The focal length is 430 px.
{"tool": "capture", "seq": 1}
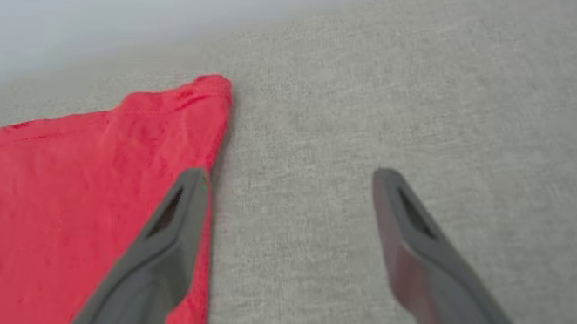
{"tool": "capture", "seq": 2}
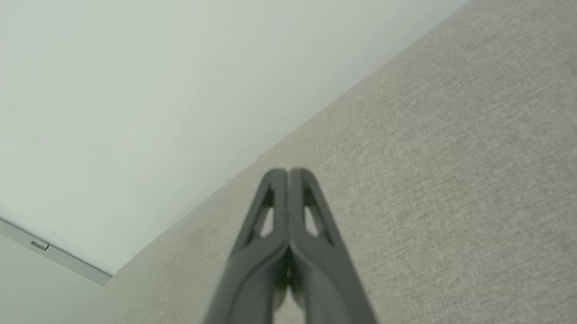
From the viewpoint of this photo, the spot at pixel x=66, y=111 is seventy-three centimetres away.
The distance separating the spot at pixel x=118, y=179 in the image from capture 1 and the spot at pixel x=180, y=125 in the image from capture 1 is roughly five centimetres.
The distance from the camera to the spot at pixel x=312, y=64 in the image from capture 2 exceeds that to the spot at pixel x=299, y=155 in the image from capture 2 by seventeen centimetres.
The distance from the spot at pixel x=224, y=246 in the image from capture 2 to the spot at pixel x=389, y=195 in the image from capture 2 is twenty-two centimetres.
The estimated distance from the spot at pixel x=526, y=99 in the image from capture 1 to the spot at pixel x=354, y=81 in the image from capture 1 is nine centimetres.
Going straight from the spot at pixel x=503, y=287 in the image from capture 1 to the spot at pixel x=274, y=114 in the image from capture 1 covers fifteen centimetres.
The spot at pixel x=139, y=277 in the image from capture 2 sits sixty-two centimetres from the camera.
